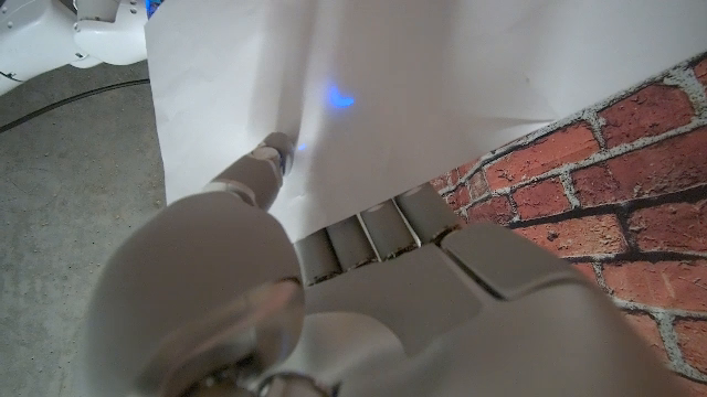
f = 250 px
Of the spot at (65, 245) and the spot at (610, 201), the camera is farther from the spot at (65, 245).
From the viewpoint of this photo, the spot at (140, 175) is 0.732 meters away.
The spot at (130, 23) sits 0.313 meters from the camera.
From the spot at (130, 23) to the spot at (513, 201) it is 0.673 meters.
